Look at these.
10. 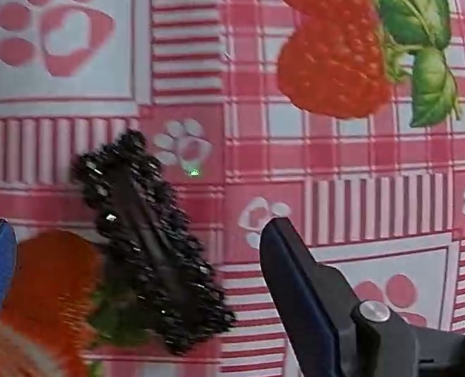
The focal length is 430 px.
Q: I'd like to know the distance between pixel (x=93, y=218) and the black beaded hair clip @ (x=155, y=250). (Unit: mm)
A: 26
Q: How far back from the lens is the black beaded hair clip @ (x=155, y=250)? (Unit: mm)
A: 143
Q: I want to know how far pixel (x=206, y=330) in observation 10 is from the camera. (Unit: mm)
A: 149
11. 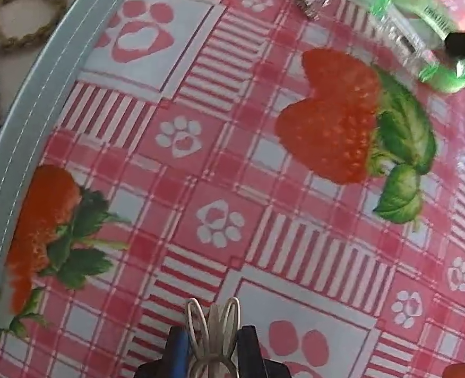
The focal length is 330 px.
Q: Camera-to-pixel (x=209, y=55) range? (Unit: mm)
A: 137
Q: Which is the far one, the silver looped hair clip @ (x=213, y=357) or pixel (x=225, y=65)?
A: pixel (x=225, y=65)
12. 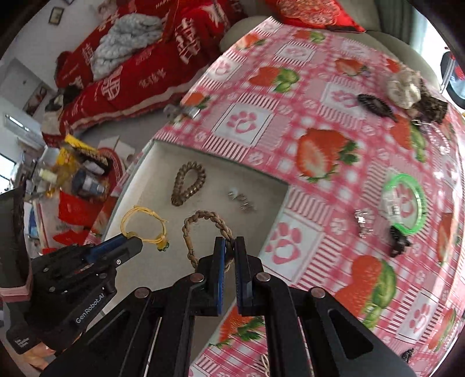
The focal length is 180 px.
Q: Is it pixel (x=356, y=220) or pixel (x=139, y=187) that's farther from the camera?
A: pixel (x=139, y=187)
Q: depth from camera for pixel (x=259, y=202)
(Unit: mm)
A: 200
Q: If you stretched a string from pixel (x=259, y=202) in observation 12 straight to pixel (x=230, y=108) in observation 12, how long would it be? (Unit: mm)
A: 166
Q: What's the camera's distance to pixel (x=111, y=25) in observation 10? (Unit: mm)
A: 146
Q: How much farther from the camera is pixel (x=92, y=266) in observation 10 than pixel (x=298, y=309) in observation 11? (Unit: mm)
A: 32
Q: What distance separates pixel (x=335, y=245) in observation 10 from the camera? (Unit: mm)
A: 160
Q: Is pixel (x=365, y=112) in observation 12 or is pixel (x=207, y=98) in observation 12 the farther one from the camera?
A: pixel (x=207, y=98) in observation 12
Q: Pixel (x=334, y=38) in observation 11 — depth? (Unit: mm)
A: 149
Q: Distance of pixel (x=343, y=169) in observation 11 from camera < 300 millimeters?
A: yes
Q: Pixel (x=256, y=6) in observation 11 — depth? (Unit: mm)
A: 148
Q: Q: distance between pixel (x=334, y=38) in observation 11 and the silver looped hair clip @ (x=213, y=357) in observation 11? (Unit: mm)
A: 156
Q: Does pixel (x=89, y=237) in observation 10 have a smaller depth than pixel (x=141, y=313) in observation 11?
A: no
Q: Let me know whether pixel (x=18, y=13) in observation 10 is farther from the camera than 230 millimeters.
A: no
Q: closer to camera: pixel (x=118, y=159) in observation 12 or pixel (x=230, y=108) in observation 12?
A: pixel (x=230, y=108) in observation 12
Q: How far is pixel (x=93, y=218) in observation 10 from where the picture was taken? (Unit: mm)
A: 147
